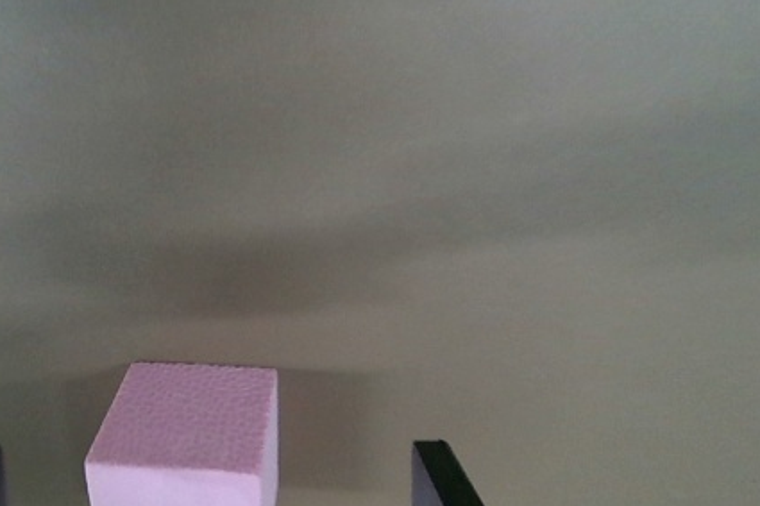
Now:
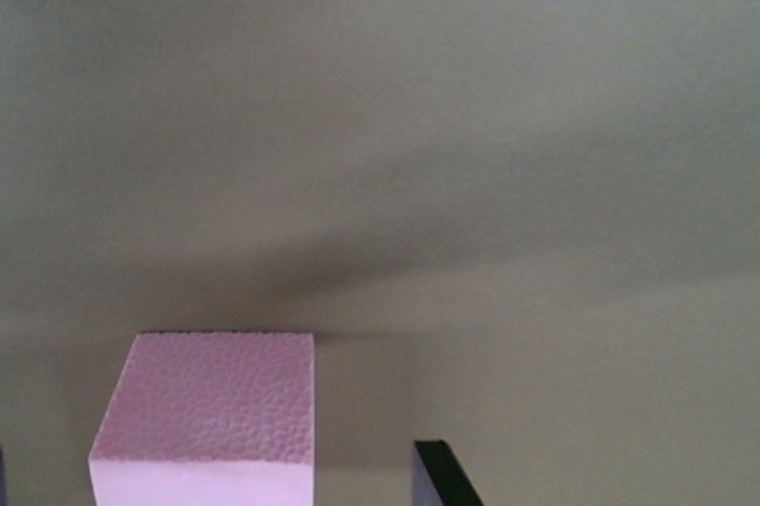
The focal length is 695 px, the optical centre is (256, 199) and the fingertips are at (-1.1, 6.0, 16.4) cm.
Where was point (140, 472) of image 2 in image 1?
[125, 476]
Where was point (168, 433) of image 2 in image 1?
[150, 445]
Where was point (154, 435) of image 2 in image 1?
[138, 446]
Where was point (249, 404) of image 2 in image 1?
[216, 425]
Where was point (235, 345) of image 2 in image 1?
[211, 376]
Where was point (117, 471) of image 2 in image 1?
[106, 474]
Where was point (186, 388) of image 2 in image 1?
[168, 410]
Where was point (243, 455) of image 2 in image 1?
[206, 465]
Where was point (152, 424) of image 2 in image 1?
[138, 437]
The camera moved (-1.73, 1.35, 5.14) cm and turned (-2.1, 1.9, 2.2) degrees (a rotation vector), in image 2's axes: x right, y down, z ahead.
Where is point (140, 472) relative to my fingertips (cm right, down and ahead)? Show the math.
In image 1: (125, 476)
Lens distortion: small
With the camera's turn undone = (125, 476) rotated by (2.1, -1.9, -2.2) degrees = (113, 454)
Shift in x = 113 − 140 = -27 px
Pixels from centre = 113 − 256 = -143 px
Depth = (focal length × move right − pixels from centre × move ahead) / shift = (695 × (-1.73) − (-143) × 5.14) / (-27) = (-1202.35 − (-735.02)) / (-27) = -467.33 / (-27) = 17.3 cm
Right of the camera = (x − centre x) × depth / focal length = (140 − 256) × 17.3 / 695 = -2.9 cm
Down from the camera = (y − centre y) × depth / focal length = (472 − 199) × 17.3 / 695 = 6.8 cm
Offset = (right, down, depth) − fingertips = (-2.9, 6.8, 17.3) − (-1.1, 6.0, 16.4) = (-1.8, 0.8, 0.9) cm
Between the fingers? maybe
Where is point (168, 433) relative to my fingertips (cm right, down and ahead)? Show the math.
In image 1: (150, 445)
Lens distortion: small
With the camera's turn undone = (150, 445) rotated by (2.1, -1.9, -2.2) degrees = (137, 422)
Shift in x = 137 − 168 = -31 px
Pixels from centre = 137 − 256 = -119 px
Depth = (focal length × move right − pixels from centre × move ahead) / shift = (695 × (-1.73) − (-119) × 5.14) / (-31) = (-1202.35 − (-611.66)) / (-31) = -590.69 / (-31) = 19.1 cm
Right of the camera = (x − centre x) × depth / focal length = (168 − 256) × 19.1 / 695 = -2.4 cm
Down from the camera = (y − centre y) × depth / focal length = (433 − 199) × 19.1 / 695 = 6.4 cm
Offset = (right, down, depth) − fingertips = (-2.4, 6.4, 19.1) − (-1.1, 6.0, 16.4) = (-1.3, 0.4, 2.7) cm
Between the fingers? no
